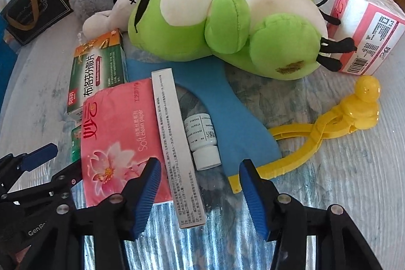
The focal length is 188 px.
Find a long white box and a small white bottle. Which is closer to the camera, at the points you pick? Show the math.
Long white box: at (174, 134), depth ~ 12.7 cm
Small white bottle: at (202, 141), depth ~ 17.1 cm
Comparison: 12.7 < 17.1
Answer: long white box
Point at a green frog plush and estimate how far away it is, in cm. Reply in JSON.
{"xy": [223, 24], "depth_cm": 12.1}
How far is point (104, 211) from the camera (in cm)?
6.5
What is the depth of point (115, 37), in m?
0.253
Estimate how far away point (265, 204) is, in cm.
7.3
